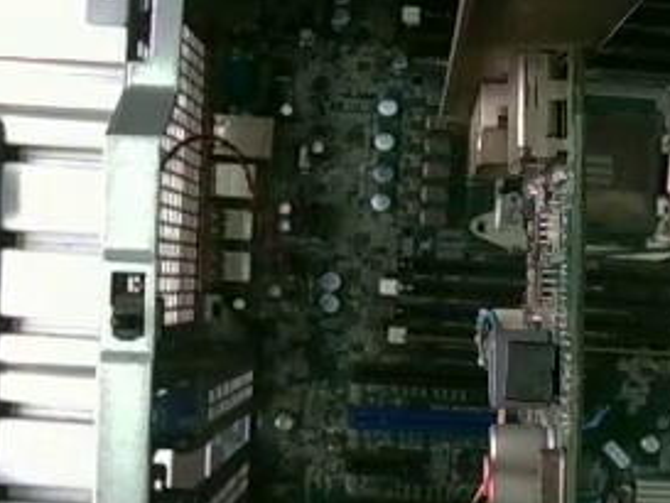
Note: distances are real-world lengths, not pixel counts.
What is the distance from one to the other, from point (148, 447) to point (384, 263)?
170 millimetres

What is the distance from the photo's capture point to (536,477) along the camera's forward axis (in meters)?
0.137

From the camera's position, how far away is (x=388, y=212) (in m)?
0.431

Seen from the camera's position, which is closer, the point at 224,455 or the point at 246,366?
the point at 224,455

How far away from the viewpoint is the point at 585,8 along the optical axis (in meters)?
0.115

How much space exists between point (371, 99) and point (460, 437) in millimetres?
155

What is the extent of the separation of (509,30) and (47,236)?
37.7 centimetres

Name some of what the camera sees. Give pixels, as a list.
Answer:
- gpu (541,357)

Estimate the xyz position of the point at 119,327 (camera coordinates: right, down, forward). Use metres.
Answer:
(-0.062, 0.022, 0.288)

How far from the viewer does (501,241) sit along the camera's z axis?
1.395 feet

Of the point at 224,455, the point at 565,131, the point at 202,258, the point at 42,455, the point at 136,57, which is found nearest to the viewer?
the point at 565,131

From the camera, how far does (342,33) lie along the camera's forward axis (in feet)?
1.433

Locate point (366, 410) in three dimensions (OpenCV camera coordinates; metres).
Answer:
(0.015, 0.071, 0.427)

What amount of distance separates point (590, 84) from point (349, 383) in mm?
170

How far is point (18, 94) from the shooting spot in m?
0.471

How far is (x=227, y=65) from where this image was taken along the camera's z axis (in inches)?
16.90

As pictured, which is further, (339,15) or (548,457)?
(339,15)

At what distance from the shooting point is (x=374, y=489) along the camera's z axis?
16.89 inches
